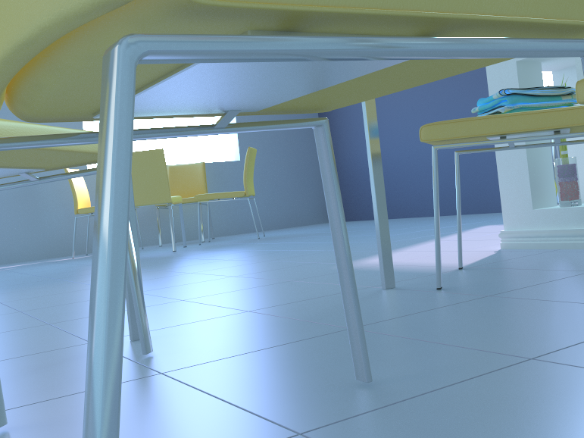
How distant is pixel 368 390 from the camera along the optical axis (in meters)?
0.80

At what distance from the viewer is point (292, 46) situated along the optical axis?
1.14ft

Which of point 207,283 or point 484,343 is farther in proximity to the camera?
point 207,283

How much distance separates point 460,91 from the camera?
17.4 ft

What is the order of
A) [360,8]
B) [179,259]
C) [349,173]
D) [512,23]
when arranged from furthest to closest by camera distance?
1. [349,173]
2. [179,259]
3. [512,23]
4. [360,8]

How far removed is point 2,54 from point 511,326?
89 cm

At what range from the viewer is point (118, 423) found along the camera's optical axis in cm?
29

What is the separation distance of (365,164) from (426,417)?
584 cm

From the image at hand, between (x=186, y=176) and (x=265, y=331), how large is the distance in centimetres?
485

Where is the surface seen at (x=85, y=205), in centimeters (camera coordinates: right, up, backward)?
(-164, 11, -536)

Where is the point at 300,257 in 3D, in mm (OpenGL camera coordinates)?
(36, -165, -2911)

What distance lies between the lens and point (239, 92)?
0.57 metres

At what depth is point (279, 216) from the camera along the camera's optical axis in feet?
22.1

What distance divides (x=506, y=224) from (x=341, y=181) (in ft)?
14.9

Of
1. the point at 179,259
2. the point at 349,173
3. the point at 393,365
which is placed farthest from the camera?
the point at 349,173

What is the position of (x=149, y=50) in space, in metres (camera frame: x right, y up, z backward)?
(-0.07, 0.08, -0.31)

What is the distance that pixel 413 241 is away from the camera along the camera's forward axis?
3125 mm

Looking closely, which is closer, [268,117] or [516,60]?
[516,60]

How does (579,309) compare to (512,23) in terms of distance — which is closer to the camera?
(512,23)

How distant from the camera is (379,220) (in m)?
1.63

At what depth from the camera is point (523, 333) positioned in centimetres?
102

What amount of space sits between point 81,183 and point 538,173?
158 inches

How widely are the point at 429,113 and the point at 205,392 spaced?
506 cm
